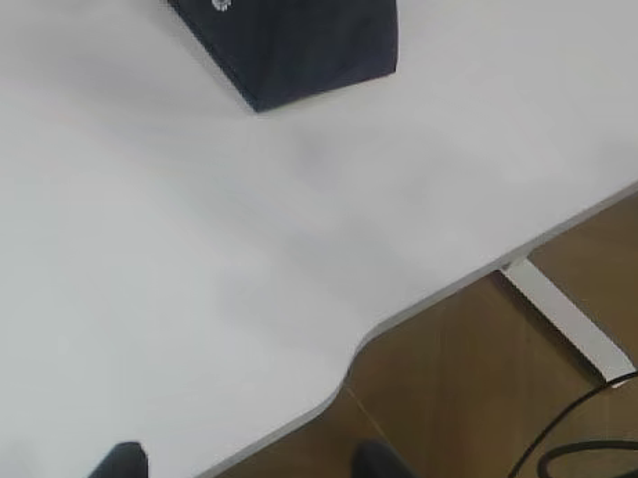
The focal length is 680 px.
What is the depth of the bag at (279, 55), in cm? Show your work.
Physical size: about 14.0 cm
Edges: (212, 55), (396, 55)
Apparent size = 396 - 212 = 184 px
Depth = focal length * physical size / apparent size = 680 * 14.0 / 184 = 51.7 cm
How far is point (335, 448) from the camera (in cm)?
112.8
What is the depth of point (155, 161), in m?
0.49
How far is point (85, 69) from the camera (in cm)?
54.1
